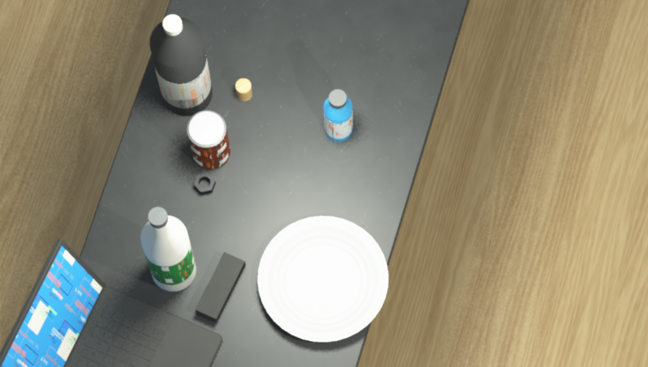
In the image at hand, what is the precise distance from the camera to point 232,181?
3.675 m

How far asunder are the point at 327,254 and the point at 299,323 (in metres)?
0.129

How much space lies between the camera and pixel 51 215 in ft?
14.529

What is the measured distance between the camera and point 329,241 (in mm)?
3631

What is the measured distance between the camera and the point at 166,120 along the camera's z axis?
3.712 meters

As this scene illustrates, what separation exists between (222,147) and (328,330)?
355 millimetres

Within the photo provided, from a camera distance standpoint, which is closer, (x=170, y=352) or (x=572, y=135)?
(x=170, y=352)

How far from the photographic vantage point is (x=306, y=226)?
3.629 meters

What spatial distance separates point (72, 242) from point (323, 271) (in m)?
0.946

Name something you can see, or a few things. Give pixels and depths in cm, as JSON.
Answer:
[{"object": "block", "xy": [220, 287], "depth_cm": 359.1}, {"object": "nut", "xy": [201, 178], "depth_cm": 366.5}]

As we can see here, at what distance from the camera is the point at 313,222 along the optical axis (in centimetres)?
362.9

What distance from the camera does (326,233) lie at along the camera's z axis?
3.631m

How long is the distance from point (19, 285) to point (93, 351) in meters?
0.848

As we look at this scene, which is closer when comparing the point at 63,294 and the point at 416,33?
the point at 63,294

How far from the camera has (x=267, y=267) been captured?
360.7cm

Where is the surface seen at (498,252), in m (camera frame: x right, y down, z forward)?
(0.358, 0.142, 4.387)

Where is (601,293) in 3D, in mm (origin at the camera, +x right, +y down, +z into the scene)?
(563, 223, 4356)
